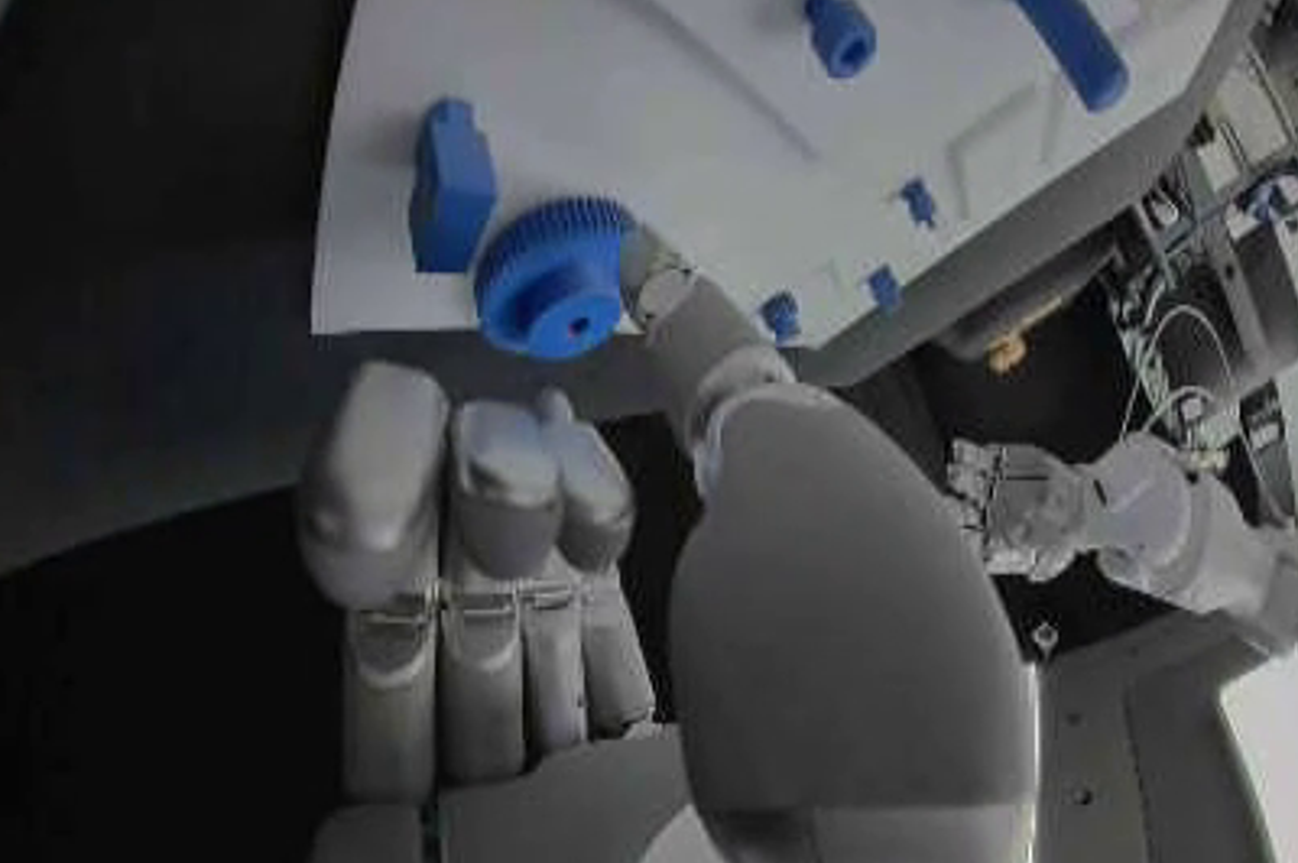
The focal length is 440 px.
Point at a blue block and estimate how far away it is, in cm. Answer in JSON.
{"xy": [459, 189], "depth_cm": 7.0}
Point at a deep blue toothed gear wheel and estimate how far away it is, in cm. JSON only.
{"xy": [550, 287], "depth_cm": 12.7}
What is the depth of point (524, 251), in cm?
11.7
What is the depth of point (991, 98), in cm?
12.6
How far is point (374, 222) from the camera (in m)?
0.09
